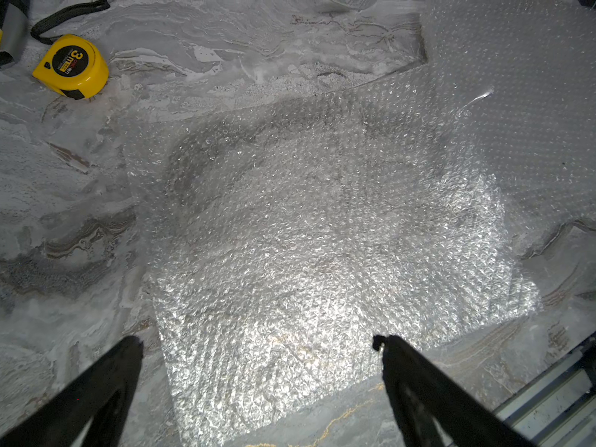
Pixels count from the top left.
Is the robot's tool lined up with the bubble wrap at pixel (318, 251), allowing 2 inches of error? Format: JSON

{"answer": false}

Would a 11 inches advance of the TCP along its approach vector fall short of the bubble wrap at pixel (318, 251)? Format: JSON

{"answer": false}

